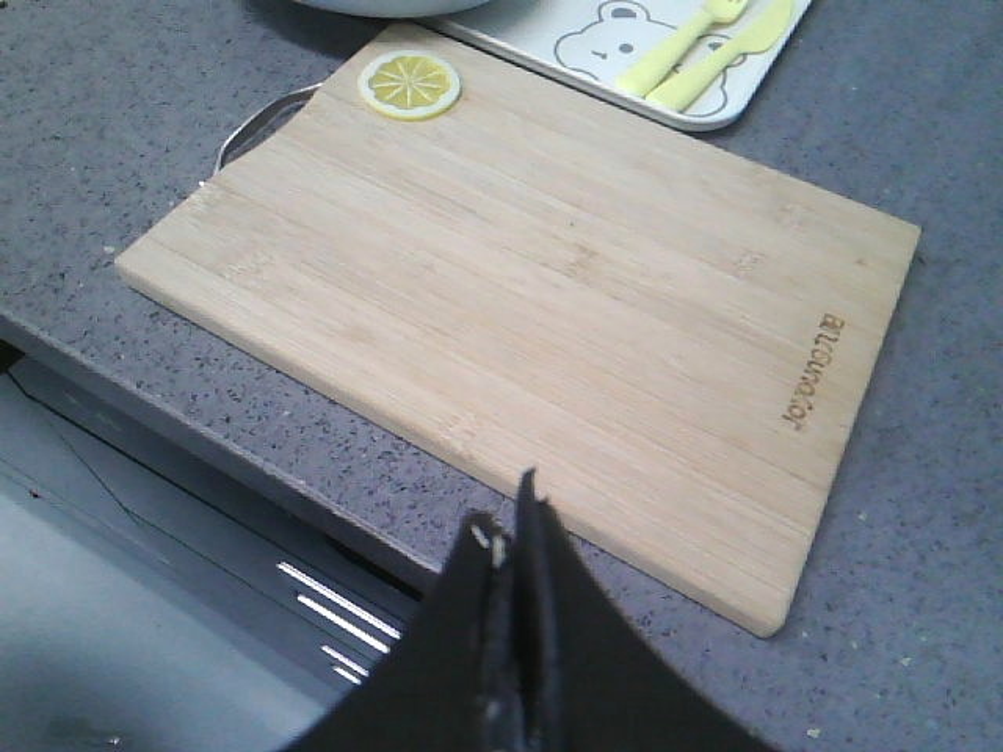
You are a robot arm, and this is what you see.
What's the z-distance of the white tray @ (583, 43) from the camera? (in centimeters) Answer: 50.0 centimeters
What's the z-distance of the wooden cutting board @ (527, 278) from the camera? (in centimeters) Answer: 37.4 centimeters
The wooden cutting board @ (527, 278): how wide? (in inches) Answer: 12.7 inches
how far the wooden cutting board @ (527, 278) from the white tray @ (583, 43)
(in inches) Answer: 8.3 inches
